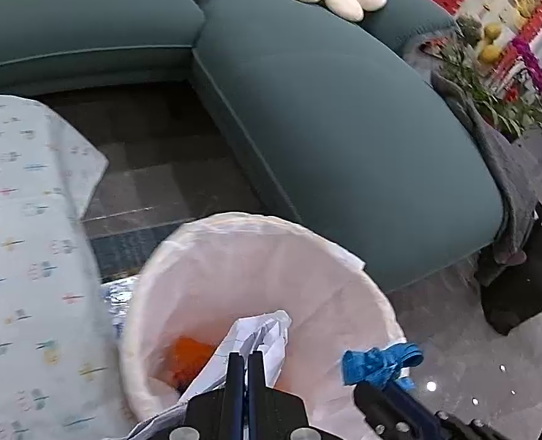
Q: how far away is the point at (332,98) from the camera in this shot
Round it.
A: About 28 inches.
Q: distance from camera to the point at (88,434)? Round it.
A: That's 8 inches.
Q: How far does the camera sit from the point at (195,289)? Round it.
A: Roughly 15 inches.
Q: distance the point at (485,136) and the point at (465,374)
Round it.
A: 27 inches or so.
